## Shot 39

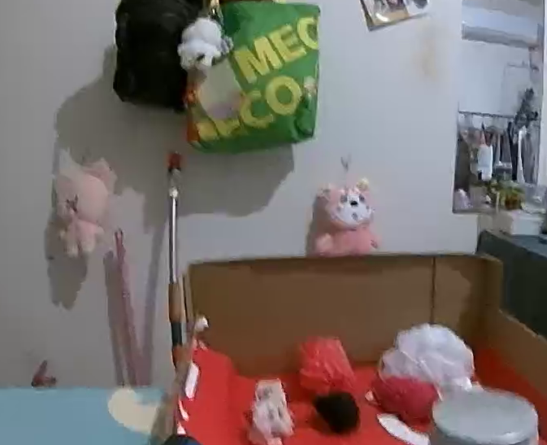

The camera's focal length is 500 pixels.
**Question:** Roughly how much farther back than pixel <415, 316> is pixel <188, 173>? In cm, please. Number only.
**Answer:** 83

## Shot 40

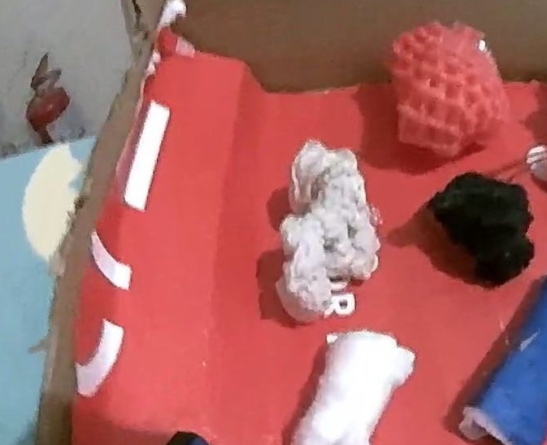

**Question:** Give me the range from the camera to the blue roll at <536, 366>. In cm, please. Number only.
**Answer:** 14

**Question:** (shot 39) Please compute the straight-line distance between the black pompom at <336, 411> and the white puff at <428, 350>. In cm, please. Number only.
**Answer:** 13

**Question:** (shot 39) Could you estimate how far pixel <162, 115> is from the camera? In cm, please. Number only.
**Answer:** 136

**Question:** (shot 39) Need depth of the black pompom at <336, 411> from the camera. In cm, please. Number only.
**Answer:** 42

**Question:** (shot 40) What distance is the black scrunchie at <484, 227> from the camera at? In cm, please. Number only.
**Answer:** 17

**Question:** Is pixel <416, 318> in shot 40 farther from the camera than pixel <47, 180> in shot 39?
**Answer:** nope

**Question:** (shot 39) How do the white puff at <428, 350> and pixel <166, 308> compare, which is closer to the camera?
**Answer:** white puff at <428, 350>

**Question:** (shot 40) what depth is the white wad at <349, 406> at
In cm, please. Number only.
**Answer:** 14

